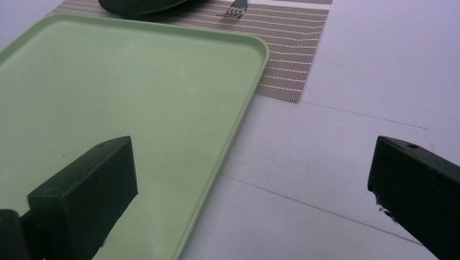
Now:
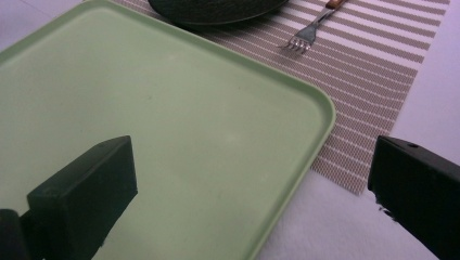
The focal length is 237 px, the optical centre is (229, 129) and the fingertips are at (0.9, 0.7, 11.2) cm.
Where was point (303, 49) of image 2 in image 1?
[239, 14]
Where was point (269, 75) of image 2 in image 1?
[214, 38]
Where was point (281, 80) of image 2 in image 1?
[224, 39]
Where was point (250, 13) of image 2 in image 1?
out of view
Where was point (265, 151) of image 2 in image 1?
[220, 91]
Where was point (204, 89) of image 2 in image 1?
[163, 61]
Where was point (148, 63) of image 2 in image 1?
[111, 54]
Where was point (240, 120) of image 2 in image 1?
[197, 76]
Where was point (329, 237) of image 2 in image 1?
[280, 135]
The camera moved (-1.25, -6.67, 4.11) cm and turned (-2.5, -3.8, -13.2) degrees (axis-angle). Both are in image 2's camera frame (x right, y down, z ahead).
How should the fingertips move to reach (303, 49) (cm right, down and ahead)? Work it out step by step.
Same point in image 1: (239, 14)
Lens distortion: small
Corrected for the turn = (239, 14) rotated by (2.5, 3.8, 13.2) degrees = (283, 7)
Parallax in y = 7 - 49 = -42 px
Pixels from centre = 7 - 129 = -122 px
Depth = (focal length * move down - pixels from centre * move ahead) / parallax = (237 * (-6.67) - (-122) * 4.11) / (-42) = (-1580.79 - (-501.42)) / (-42) = -1079.37 / (-42) = 25.7 cm
Right of the camera = (x - centre x) * depth / focal length = (303 - 229) * 25.7 / 237 = 8.0 cm
Down from the camera = (y - centre y) * depth / focal length = (49 - 129) * 25.7 / 237 = -8.7 cm
From the fingertips = (right, down, depth) - fingertips = (8.0, -8.7, 25.7) - (0.9, 0.7, 11.2) = (7.1, -9.4, 14.5) cm
Would closing now pinch that exact spot? no
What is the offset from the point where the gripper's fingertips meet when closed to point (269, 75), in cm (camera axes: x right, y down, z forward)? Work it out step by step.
Same point in image 1: (214, 38)
Lens distortion: small
Corrected for the turn = (214, 38) rotated by (2.5, 3.8, 13.2) degrees = (252, 27)
Parallax in y = 27 - 75 = -48 px
Pixels from centre = 27 - 129 = -102 px
Depth = (focal length * move down - pixels from centre * move ahead) / parallax = (237 * (-6.67) - (-102) * 4.11) / (-48) = (-1580.79 - (-419.22)) / (-48) = -1161.57 / (-48) = 24.2 cm
Right of the camera = (x - centre x) * depth / focal length = (269 - 229) * 24.2 / 237 = 4.1 cm
Down from the camera = (y - centre y) * depth / focal length = (75 - 129) * 24.2 / 237 = -5.5 cm
From the fingertips = (right, down, depth) - fingertips = (4.1, -5.5, 24.2) - (0.9, 0.7, 11.2) = (3.2, -6.2, 13.0) cm
Would closing now pinch that exact spot? no
